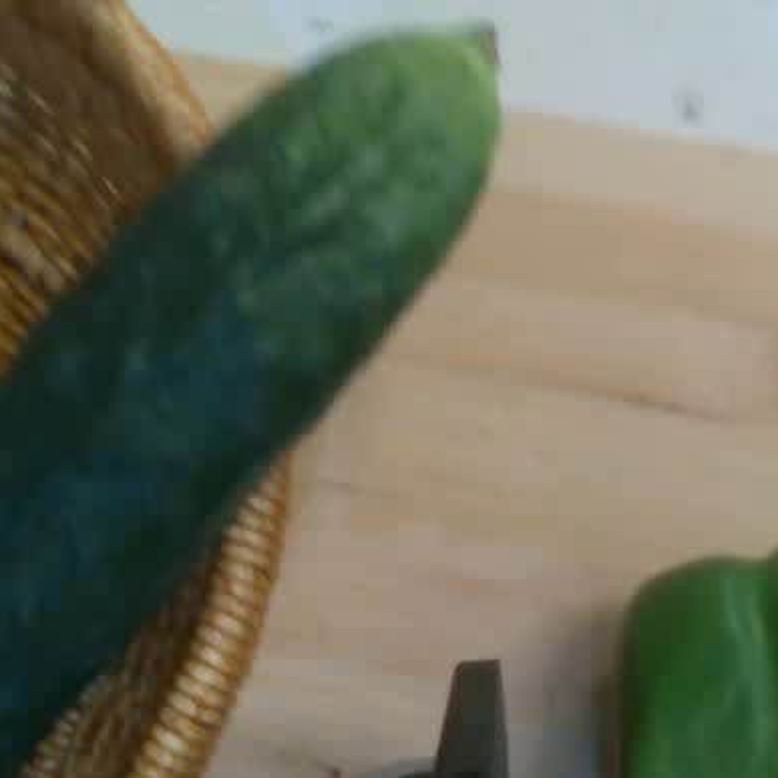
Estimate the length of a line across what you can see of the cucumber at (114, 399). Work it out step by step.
Real size ≈ 3.7 cm
Opposite edges: (33, 332), (239, 502)
Apparent size = sqrt((239 - 33)^2 + (502 - 332)^2) = 267 px
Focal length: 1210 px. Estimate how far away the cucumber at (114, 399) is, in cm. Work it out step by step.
Distance = focal length * real size / apparent size = 1210 * 3.7 / 267 = 16.8 cm
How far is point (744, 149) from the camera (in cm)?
30.2
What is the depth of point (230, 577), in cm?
19.7
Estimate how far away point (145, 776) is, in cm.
18.9
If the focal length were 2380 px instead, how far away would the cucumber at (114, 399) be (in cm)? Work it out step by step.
Distance = focal length * real size / apparent size = 2380 * 3.7 / 267 = 33.0 cm
